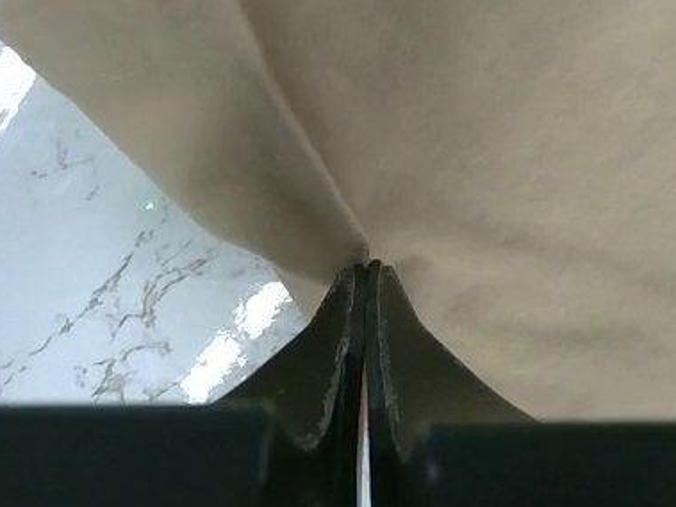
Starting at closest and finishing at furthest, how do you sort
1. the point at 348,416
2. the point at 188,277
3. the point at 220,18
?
the point at 348,416
the point at 220,18
the point at 188,277

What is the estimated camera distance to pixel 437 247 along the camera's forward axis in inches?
6.68

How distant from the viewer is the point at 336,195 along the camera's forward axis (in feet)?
0.526

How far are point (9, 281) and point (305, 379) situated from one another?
0.097 metres

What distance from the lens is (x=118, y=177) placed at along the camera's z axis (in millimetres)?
152

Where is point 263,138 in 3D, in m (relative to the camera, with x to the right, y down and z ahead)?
(-0.016, -0.025, 0.153)

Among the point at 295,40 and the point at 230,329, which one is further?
the point at 230,329

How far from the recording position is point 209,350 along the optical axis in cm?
17.2

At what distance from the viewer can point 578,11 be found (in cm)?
15.2

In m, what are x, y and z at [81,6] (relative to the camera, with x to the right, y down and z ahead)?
(-0.051, -0.049, 0.138)

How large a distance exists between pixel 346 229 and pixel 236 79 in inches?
1.67

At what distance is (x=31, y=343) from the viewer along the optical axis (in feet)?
0.538

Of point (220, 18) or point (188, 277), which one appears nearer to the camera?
point (220, 18)

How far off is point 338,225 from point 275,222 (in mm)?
14

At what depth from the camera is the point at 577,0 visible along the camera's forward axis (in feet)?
0.496

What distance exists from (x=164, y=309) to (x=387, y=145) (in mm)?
64

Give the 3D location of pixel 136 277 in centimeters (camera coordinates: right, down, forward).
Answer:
(-4.6, 0.5, 16.2)

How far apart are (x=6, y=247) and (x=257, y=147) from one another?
0.058 meters

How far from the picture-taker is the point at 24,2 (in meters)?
0.136

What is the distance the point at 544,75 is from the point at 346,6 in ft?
0.161

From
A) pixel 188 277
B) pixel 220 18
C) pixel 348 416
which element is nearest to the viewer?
pixel 348 416

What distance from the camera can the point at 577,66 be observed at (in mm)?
157
